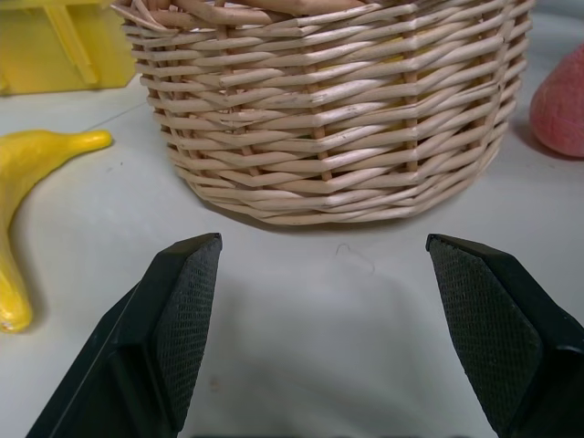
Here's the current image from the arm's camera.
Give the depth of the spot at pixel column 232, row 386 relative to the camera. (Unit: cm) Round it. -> about 12 cm
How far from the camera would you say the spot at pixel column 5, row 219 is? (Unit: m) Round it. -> about 0.18 m
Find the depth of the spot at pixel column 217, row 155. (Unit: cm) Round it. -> about 16 cm
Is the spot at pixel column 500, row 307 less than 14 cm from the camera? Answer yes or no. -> yes
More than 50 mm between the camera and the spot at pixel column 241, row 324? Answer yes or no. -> yes
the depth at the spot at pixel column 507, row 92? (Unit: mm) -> about 156 mm
